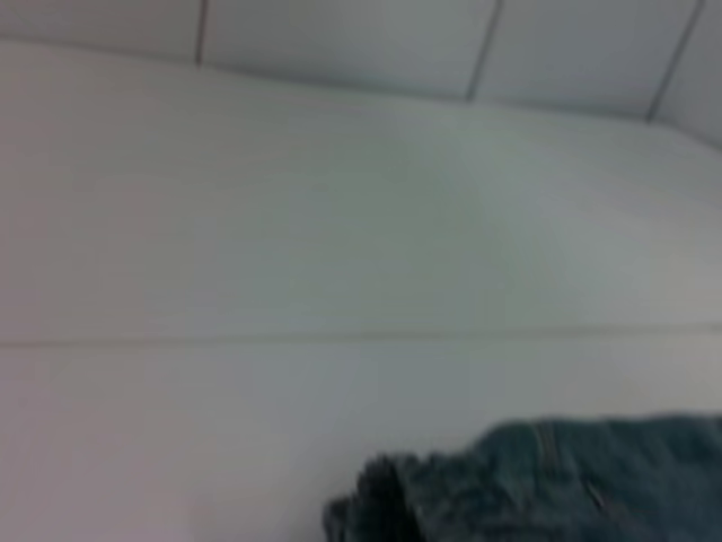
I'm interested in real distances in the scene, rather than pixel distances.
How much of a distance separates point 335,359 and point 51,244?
19.3 cm

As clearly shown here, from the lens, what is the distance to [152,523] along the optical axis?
0.27 meters

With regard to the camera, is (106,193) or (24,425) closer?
(24,425)

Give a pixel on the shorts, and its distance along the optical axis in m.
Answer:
[542,486], 0.310 m

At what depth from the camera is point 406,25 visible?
86.7cm

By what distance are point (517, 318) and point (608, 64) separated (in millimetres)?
684

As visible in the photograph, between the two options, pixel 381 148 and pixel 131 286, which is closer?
pixel 131 286

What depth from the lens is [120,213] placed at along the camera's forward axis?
1.562ft

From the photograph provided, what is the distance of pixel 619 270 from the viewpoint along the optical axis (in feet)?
1.84

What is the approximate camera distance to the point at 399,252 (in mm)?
511

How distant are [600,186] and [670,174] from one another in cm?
15.4

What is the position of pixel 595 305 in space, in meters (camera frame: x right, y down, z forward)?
(0.175, 0.022, 0.499)

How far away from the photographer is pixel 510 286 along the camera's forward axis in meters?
0.50

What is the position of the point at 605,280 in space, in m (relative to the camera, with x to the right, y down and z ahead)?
(0.197, 0.004, 0.539)

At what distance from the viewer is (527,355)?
42.3 cm

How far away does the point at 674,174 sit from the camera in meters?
0.84

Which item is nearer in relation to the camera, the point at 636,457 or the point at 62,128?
the point at 636,457

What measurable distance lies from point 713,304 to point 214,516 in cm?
43.3
